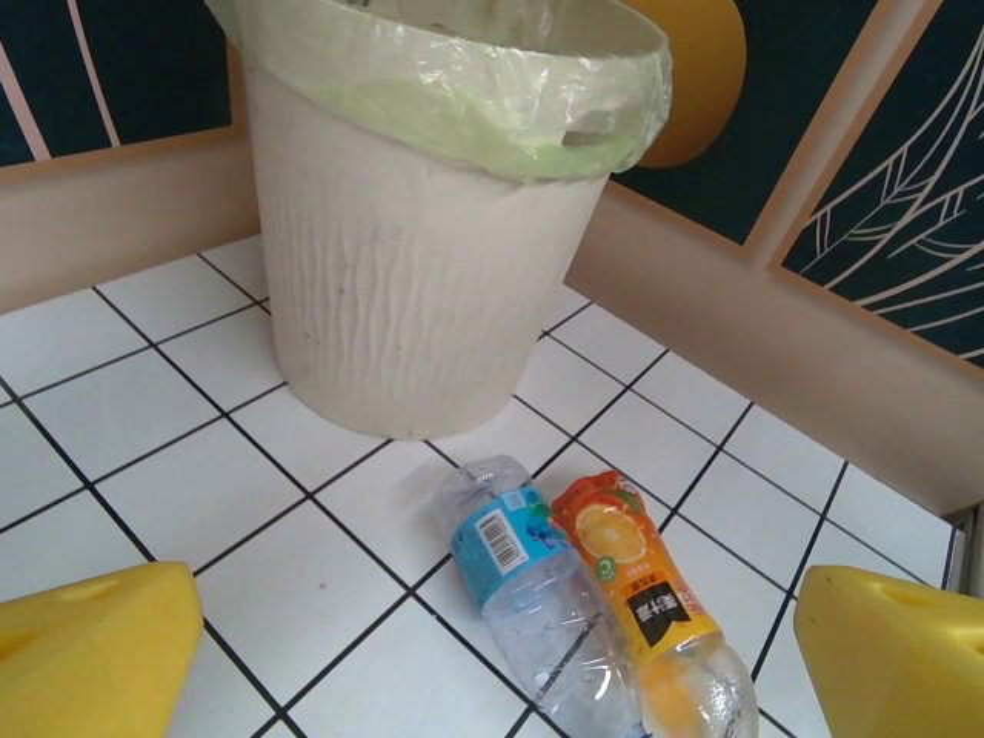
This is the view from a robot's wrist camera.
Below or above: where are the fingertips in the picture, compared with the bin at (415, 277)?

The fingertips appear below the bin at (415, 277) in the picture.

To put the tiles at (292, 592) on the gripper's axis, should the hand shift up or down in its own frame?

Move the gripper down.

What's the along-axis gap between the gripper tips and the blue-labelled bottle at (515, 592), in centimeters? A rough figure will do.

Roughly 19 centimeters.

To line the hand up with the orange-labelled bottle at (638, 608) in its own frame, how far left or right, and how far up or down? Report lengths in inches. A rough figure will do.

Go 3 inches right and 8 inches down.

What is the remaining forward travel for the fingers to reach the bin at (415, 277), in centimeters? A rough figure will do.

28 centimeters more.

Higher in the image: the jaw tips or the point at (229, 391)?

In the image, the point at (229, 391) appears higher than the jaw tips.

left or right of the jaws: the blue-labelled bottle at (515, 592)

That's right.

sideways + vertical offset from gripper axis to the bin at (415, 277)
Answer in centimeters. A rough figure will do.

Move 5 centimeters left and 4 centimeters down.

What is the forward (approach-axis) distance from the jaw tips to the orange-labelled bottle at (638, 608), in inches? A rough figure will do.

Looks like 8 inches.

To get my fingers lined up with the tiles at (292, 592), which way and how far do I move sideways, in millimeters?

About 124 millimeters left.

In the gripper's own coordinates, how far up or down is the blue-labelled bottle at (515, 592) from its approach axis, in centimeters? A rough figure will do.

The gripper should go 19 centimeters down.

